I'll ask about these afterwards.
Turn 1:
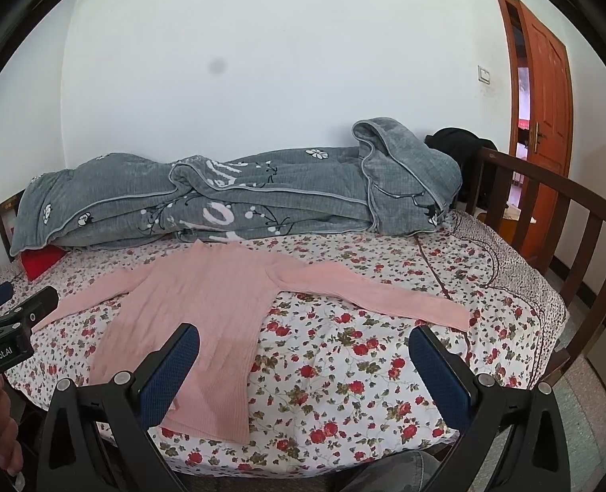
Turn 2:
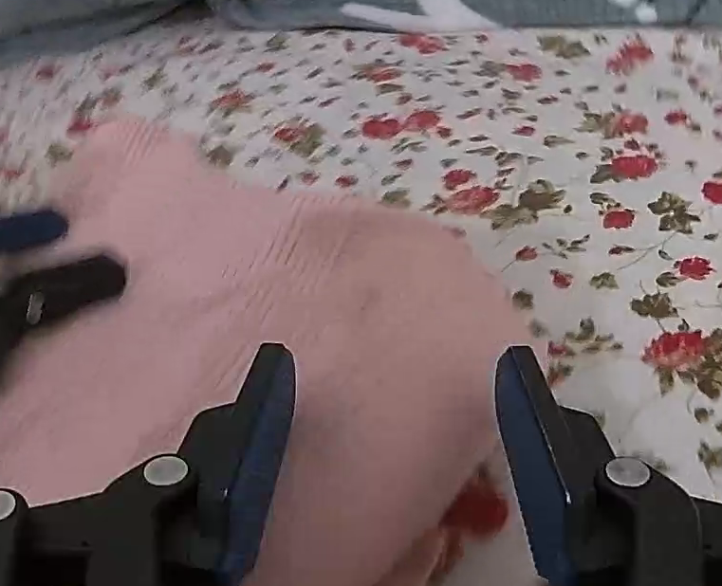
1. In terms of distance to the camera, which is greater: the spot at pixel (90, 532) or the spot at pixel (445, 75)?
spot at pixel (445, 75)
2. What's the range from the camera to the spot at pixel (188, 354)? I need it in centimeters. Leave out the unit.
16.0
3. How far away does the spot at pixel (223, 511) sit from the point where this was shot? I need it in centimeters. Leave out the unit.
7.7
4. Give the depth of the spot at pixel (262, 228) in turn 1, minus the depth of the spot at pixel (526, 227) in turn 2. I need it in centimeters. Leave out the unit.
48.0
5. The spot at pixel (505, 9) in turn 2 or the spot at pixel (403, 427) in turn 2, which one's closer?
spot at pixel (403, 427) in turn 2
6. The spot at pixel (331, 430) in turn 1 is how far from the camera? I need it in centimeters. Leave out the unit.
25.7
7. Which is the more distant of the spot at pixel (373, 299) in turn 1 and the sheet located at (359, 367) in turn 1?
spot at pixel (373, 299) in turn 1
